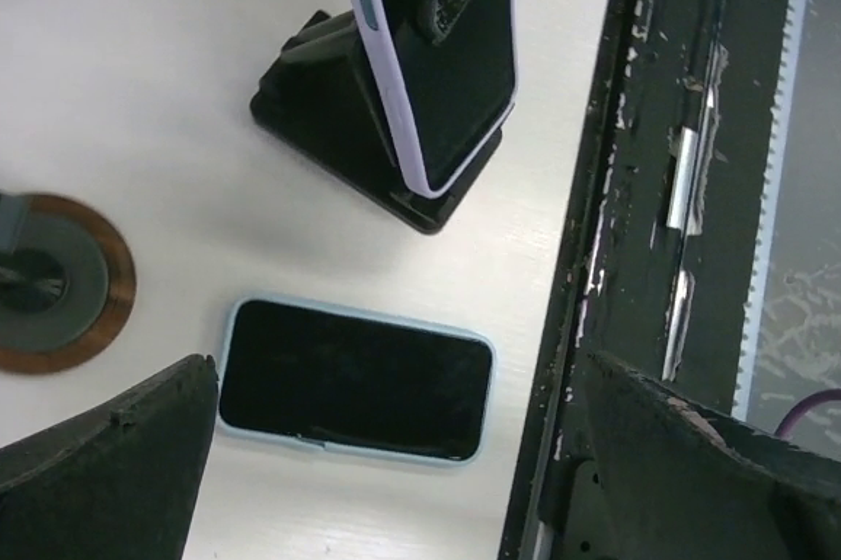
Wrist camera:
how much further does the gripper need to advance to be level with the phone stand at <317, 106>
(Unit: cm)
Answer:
roughly 18.9 cm
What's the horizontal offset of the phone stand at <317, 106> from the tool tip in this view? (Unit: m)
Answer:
left: 0.041 m
